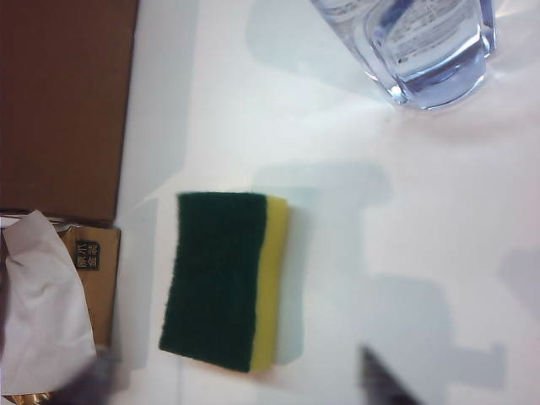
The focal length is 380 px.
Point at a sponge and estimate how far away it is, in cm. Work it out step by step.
Location: (220, 322)
Opposite edges: (215, 363), (236, 194)
Size in pixels = √((236 − 215)² + (363 − 194)²) = 170 px
Actual size ≈ 10.1 cm
Depth = focal length × actual size ÷ size in pixels = 380 × 10.1 ÷ 170 = 22.6 cm
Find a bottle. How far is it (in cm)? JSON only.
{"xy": [424, 50], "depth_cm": 15.4}
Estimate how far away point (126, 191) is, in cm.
34.0
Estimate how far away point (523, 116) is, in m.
0.185
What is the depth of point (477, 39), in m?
0.167
